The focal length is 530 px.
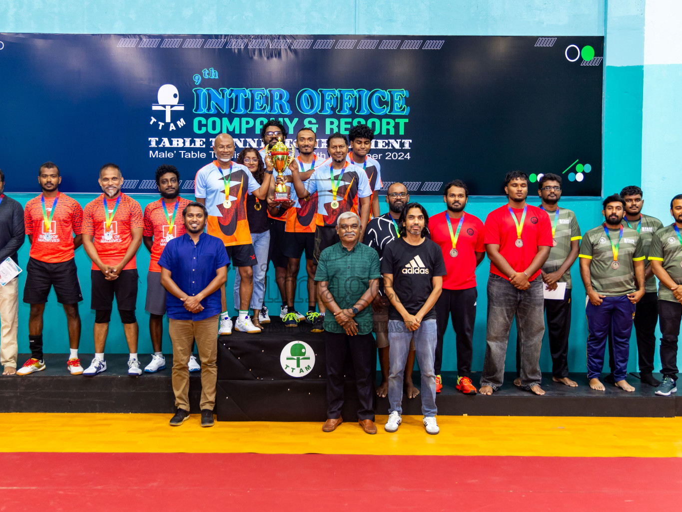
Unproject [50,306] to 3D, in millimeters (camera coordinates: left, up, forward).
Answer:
(3189, -550, 5804)

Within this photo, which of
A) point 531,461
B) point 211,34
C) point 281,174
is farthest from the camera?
point 211,34

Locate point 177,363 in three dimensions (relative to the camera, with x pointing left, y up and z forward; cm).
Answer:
(130, -85, 421)

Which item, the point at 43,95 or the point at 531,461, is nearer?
the point at 531,461

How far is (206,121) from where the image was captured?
18.6 ft

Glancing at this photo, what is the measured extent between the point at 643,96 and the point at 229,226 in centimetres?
458

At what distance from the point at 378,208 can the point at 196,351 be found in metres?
2.21

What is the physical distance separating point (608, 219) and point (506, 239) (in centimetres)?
108

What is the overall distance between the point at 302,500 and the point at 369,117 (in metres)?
3.95

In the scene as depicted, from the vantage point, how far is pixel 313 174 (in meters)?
4.59

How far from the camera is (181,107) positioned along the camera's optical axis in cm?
568

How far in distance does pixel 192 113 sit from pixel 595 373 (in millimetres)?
4725

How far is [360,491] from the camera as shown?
3.15 m

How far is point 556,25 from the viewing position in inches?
225

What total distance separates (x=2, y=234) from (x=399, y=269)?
3462 millimetres

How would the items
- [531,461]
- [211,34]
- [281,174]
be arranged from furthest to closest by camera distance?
1. [211,34]
2. [281,174]
3. [531,461]

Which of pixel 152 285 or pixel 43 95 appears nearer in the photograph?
pixel 152 285

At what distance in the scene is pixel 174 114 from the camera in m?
5.68

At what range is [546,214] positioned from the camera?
4.47 metres

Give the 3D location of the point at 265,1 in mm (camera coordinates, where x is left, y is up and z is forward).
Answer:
(802, 2705, 5648)

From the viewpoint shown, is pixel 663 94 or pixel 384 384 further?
pixel 663 94

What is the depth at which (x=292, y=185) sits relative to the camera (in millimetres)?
4777

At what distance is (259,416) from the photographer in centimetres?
436
